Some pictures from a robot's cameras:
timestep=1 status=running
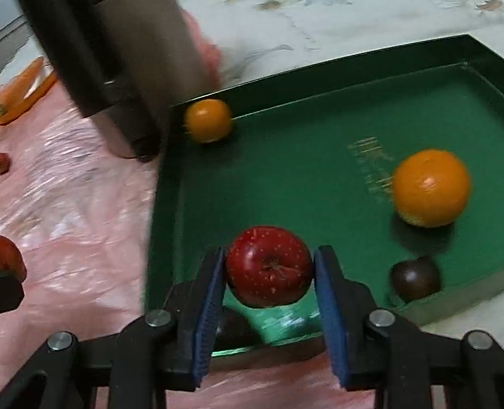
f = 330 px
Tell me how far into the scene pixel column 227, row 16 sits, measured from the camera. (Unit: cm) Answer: Pixel column 227, row 16 is at a depth of 45.6 cm.
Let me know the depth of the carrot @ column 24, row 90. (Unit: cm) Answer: Relative to the camera, the carrot @ column 24, row 90 sits at a depth of 52.0 cm.
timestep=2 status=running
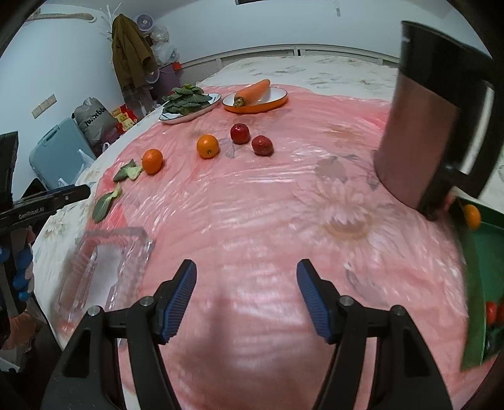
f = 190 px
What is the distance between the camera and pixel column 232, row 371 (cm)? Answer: Seen from the camera, pixel column 232, row 371 lies at a depth of 10.7 cm.
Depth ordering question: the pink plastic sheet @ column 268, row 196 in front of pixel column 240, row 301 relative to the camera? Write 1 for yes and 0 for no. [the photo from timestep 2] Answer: 0
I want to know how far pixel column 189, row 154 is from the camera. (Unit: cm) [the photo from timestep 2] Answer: Measured from the camera, pixel column 189, row 154 is 32.9 cm away.
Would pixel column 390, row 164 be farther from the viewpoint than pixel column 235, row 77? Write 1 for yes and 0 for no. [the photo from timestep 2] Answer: 0
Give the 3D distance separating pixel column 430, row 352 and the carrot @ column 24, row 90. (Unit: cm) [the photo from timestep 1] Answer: Measured in 3D, the distance from pixel column 430, row 352 to the carrot @ column 24, row 90 is 71.8 cm.
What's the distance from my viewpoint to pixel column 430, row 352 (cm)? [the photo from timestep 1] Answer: The distance between the lens and pixel column 430, row 352 is 6.9 cm.
